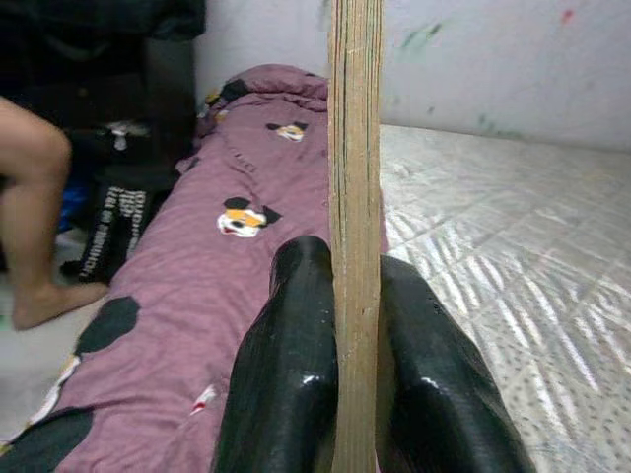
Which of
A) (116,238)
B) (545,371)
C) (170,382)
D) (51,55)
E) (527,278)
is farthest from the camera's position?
(116,238)

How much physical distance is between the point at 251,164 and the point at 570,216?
763 mm

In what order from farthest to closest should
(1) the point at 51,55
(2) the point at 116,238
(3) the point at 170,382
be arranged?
(2) the point at 116,238
(1) the point at 51,55
(3) the point at 170,382

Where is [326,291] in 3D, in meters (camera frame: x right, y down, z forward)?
(0.002, 0.010, 0.071)

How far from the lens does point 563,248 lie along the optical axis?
0.812 metres

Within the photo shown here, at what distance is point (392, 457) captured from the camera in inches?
2.51

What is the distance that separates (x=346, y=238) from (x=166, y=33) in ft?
3.326

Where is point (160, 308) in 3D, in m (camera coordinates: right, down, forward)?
(-0.207, 0.096, 0.529)

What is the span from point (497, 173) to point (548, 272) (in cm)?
45.9

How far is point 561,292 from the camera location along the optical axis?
2.254 ft

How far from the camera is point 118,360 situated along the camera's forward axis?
459 mm

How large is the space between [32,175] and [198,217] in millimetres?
397

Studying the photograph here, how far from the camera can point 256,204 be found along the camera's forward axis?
792 millimetres

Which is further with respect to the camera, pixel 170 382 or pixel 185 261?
pixel 185 261

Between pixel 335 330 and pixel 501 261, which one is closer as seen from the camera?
pixel 335 330

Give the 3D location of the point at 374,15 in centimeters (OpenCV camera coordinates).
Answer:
(1.1, -4.2, 7.5)

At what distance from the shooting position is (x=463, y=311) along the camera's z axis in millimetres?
618

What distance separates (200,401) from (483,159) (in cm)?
109.2

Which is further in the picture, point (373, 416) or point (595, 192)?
point (595, 192)

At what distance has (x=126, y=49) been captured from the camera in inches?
35.69

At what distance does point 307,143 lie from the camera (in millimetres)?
1053

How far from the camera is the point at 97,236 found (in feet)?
3.359

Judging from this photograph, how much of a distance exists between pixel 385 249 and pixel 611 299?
39.7 cm
